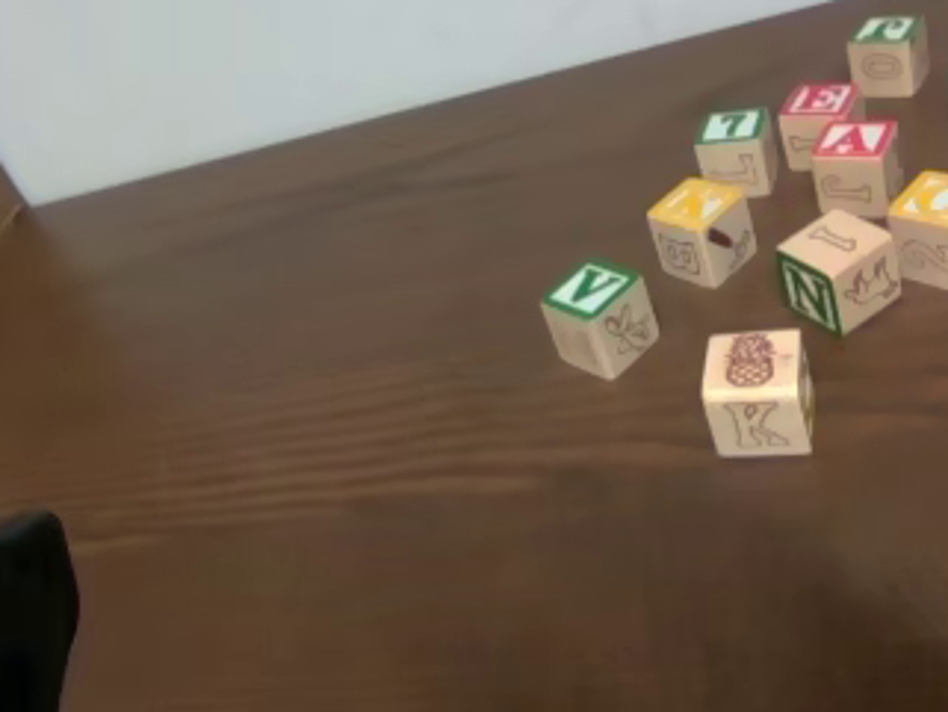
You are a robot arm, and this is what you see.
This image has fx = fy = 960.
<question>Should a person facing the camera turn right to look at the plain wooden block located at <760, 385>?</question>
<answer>no</answer>
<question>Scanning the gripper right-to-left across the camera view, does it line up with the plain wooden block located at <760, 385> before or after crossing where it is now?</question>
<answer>before</answer>
